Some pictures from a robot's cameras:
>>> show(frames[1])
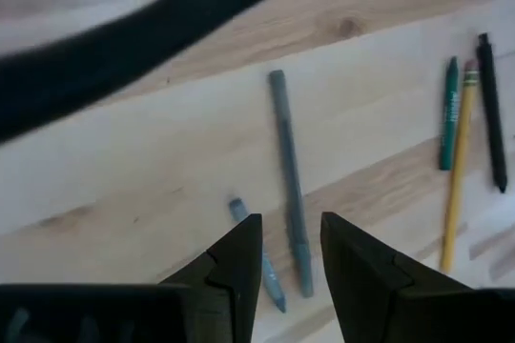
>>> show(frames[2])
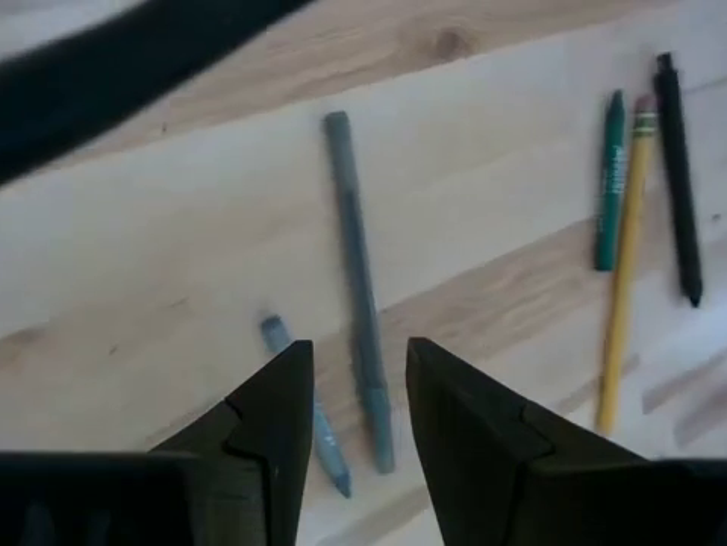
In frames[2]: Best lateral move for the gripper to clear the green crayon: left.
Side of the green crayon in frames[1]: right.
